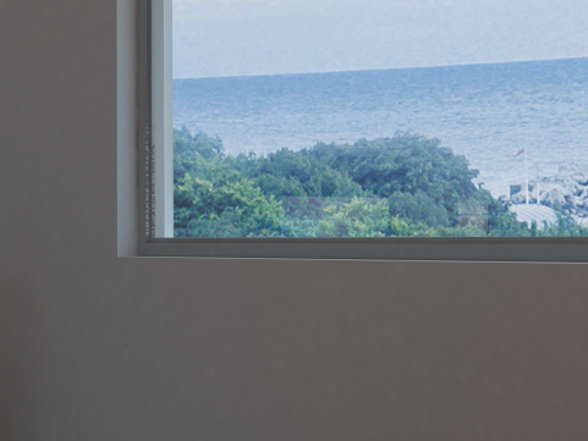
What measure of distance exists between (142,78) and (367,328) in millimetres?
1434

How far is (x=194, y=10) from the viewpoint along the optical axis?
4.01 m

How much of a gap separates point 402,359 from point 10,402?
1.98 meters

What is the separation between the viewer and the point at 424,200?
133 inches

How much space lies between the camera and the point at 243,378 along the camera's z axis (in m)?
3.68

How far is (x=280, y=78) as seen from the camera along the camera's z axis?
3.74 meters

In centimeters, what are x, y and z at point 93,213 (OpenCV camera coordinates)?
(-77, -3, 418)

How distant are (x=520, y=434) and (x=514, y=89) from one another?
3.22 feet

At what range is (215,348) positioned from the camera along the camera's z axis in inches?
148

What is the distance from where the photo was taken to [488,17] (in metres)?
3.22

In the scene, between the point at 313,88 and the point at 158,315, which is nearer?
the point at 313,88

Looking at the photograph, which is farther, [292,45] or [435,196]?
[292,45]

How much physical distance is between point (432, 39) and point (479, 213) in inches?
22.1

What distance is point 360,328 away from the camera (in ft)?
11.1

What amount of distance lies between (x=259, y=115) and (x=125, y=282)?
2.72ft

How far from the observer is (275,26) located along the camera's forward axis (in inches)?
148

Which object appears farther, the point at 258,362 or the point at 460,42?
the point at 258,362

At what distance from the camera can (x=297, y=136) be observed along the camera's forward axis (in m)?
3.69

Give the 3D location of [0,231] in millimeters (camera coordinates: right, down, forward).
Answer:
(-1238, 46, 4565)

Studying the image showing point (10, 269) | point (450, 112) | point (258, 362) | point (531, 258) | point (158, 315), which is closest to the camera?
point (531, 258)

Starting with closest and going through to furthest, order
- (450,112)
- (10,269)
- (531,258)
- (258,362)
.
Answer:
(531,258), (450,112), (258,362), (10,269)

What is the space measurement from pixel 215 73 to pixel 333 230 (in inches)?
30.8

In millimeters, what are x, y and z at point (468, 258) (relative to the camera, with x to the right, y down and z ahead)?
(519, 111, 3238)
